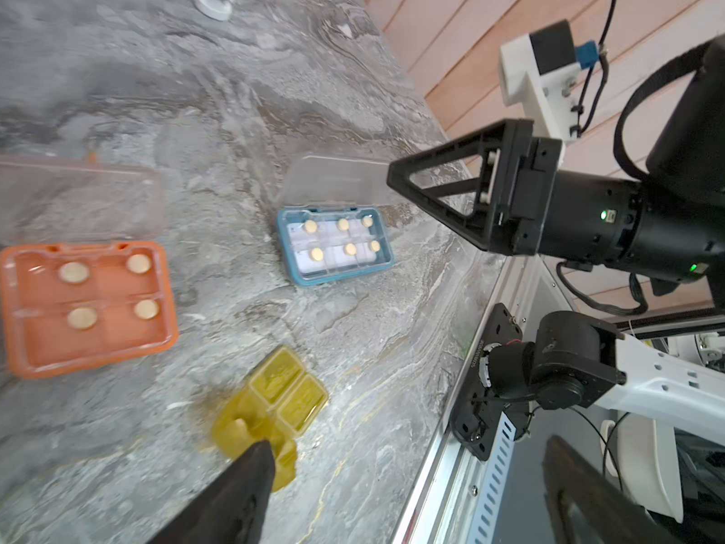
If the photo were rotated a quarter turn clockwise, would the lid seen at (48, 201) end up nearer the top or bottom?
top
If only the lid seen at (48, 201) can be moved, which way, right or left, should it go in the camera image to line up with the gripper?
right
If the robot was trying to centre the orange box seen at (50, 348), did its aim overshoot to the left?
no
Is there more horizontal room between the orange box seen at (50, 348) and the right edge of the photo than between it and the left edge?
yes
